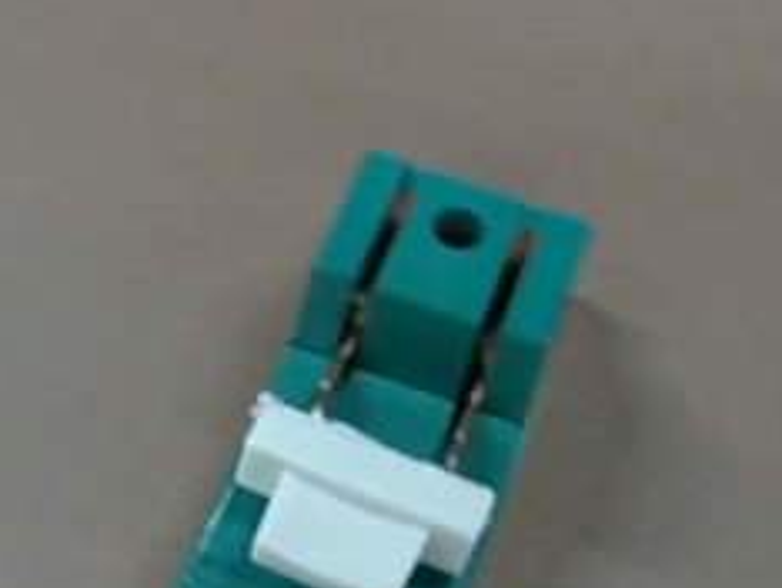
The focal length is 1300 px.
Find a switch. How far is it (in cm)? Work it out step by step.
Position in the image: (355, 512)
Edge pixels: (235, 462), (483, 550)
Size in pixels = √((483 - 235)² + (550 - 462)²) = 263 px
Real size ≈ 3.9 cm
Depth = focal length × real size / size in pixels = 1300 × 3.9 / 263 = 19.3 cm
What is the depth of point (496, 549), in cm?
23.8
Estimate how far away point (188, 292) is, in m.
0.262
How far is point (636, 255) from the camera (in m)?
0.275
